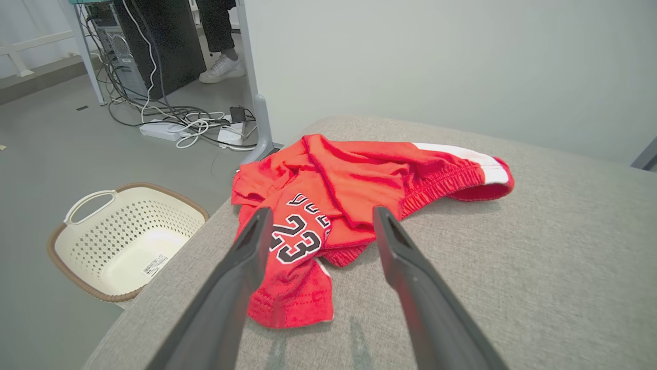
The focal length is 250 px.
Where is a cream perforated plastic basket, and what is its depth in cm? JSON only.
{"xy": [110, 250], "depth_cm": 61.1}
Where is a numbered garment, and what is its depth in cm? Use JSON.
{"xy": [325, 180], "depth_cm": 21.9}
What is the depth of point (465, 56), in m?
0.514
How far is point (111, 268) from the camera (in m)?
0.597
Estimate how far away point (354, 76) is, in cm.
62.7
